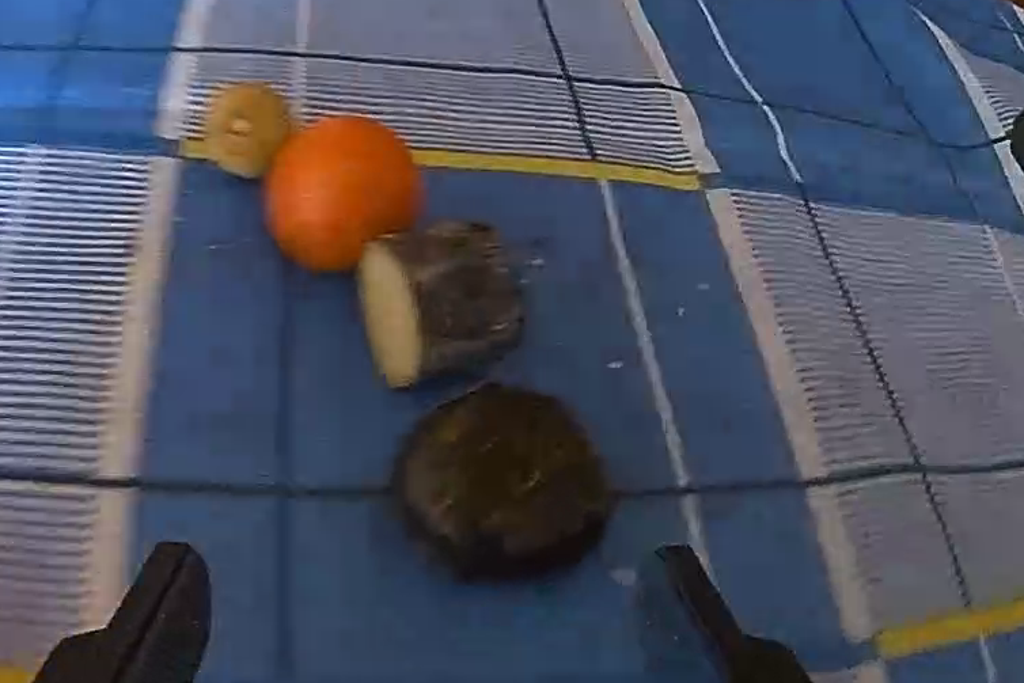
Q: Which sits closer to the camera, the dark round flat fruit located at (505, 485) or the small brownish fruit located at (247, 125), in this frame?
a) the dark round flat fruit
b) the small brownish fruit
A: a
Q: Does a 80 mm opening suffice to grasp the dark round flat fruit located at (505, 485) across its width?
a) Yes
b) No
A: a
Q: What's the straight distance from the dark round flat fruit located at (505, 485) over to the small brownish fruit located at (247, 125)?
a) 120 mm
b) 173 mm
c) 58 mm
d) 84 mm
A: a
Q: What's the camera depth reading for the blue plaid tablecloth located at (835, 342)?
a) 393 mm
b) 675 mm
c) 229 mm
A: c
